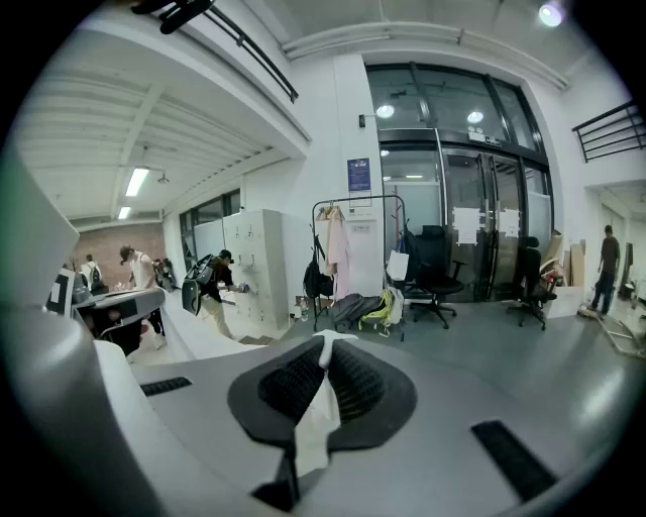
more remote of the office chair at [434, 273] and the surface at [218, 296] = office chair at [434, 273]
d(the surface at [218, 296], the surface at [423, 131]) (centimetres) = 370
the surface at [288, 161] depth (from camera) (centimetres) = 214
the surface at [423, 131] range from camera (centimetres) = 168
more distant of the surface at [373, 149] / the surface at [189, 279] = surface at [373, 149]
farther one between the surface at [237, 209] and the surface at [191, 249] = surface at [191, 249]
